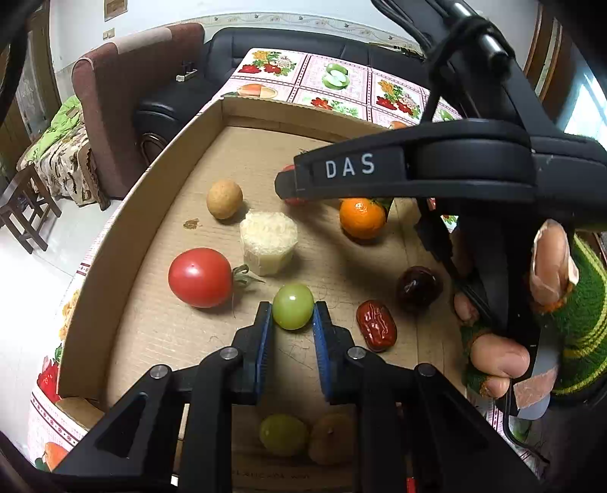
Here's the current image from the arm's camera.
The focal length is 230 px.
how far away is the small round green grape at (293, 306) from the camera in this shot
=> I'd say 4.5 in.
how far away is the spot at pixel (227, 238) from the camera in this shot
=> I'd say 6.1 in.
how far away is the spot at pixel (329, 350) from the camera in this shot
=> I'd say 3.2 in.
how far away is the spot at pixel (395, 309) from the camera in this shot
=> I'd say 5.6 in.
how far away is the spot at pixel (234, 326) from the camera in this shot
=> I'd say 4.9 in.
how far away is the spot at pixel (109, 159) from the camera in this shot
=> I'd say 34.5 in.
